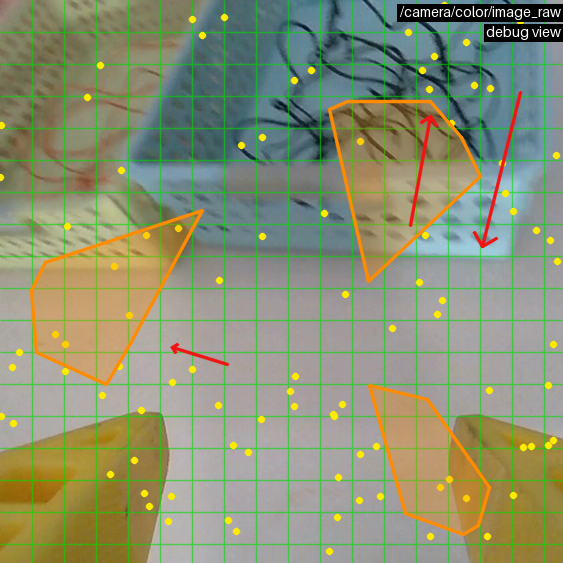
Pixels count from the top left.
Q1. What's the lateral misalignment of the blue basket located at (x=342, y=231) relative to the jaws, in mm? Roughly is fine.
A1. 19 mm right

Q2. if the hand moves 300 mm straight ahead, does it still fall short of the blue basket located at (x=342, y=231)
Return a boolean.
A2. False

